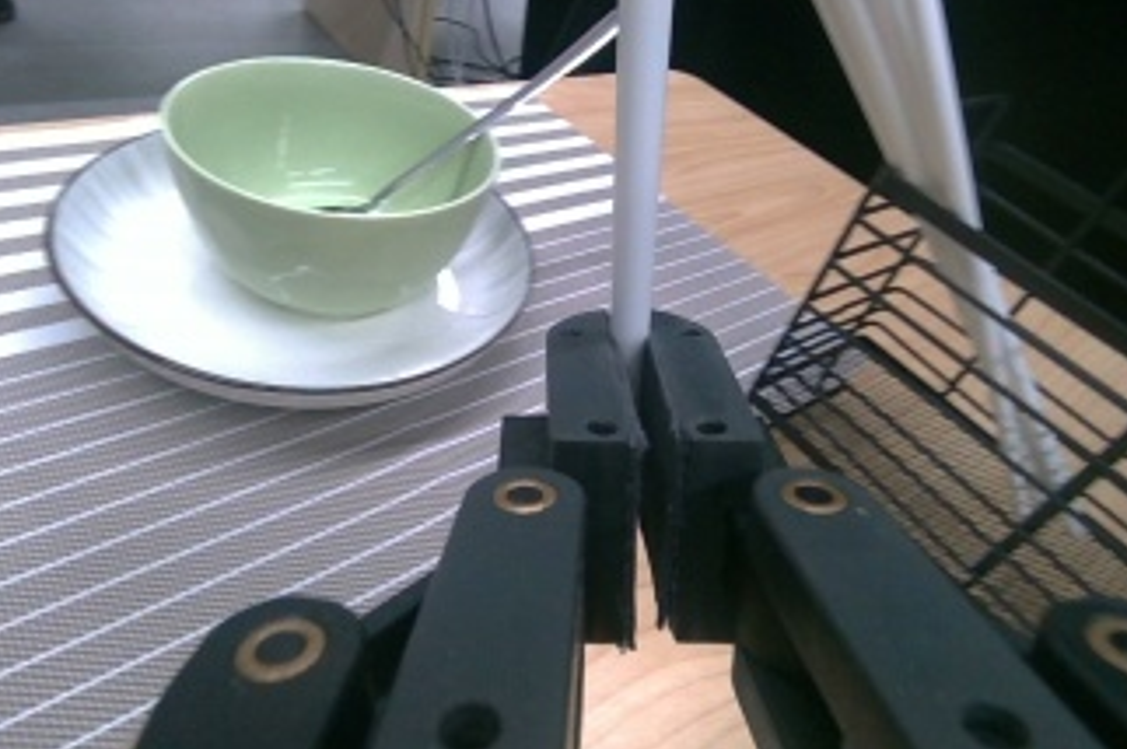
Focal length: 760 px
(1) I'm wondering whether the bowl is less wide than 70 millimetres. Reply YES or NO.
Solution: NO
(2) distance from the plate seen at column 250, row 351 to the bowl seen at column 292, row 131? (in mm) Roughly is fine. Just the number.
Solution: 103
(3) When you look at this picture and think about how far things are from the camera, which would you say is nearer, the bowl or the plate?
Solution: plate
